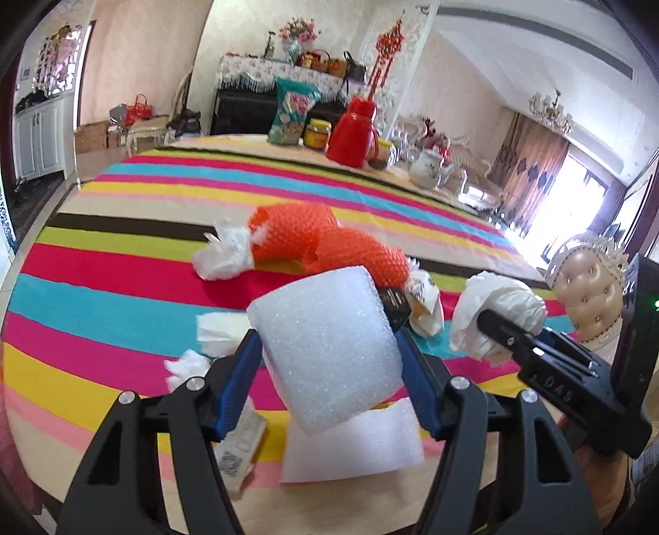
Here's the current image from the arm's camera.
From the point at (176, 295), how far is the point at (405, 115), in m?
A string stretched from the point at (176, 295) to the point at (405, 115) would measure 3.90 metres.

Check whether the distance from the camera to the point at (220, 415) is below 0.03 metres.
No.

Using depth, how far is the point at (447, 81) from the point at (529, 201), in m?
Measured point to point, the point at (447, 81) and the point at (529, 201) are 2.73 metres apart.

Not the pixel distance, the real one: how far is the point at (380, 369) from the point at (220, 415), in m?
Straight-line distance, the point at (380, 369) to the point at (220, 415): 0.06 metres.

